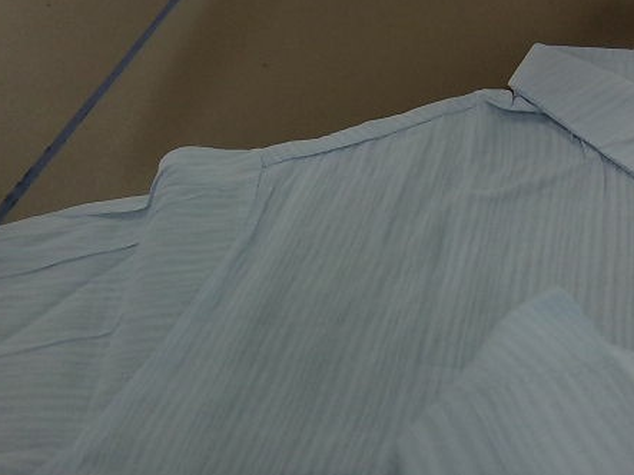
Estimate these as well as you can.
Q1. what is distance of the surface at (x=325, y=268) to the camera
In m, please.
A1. Estimated at 0.336 metres.

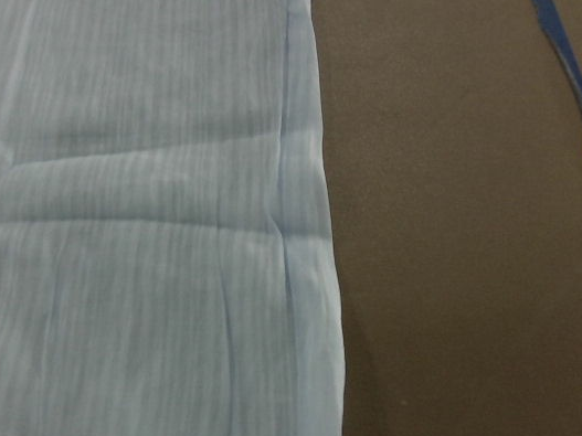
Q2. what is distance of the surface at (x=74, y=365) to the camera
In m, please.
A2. Estimated at 0.168 metres.

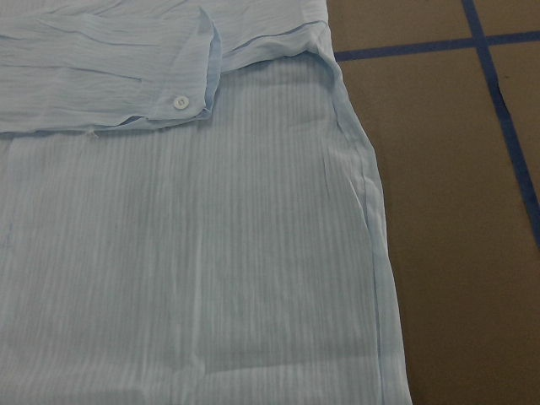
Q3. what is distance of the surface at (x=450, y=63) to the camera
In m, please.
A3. Estimated at 0.318 metres.

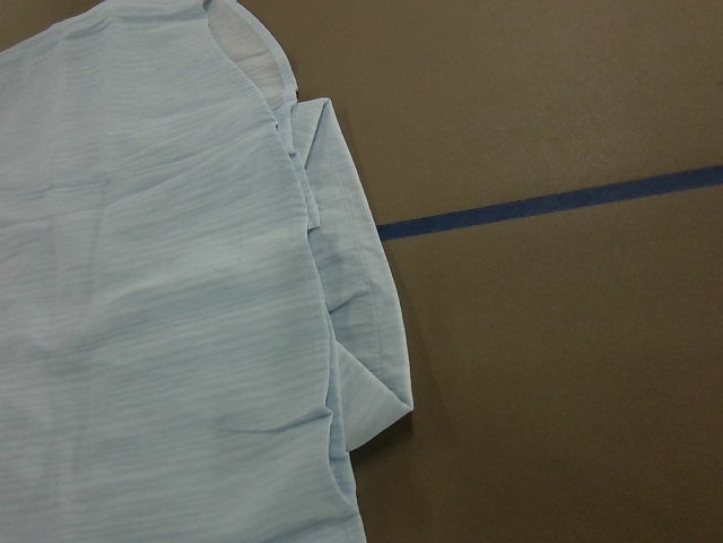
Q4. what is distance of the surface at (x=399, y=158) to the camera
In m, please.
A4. Estimated at 0.300 metres.

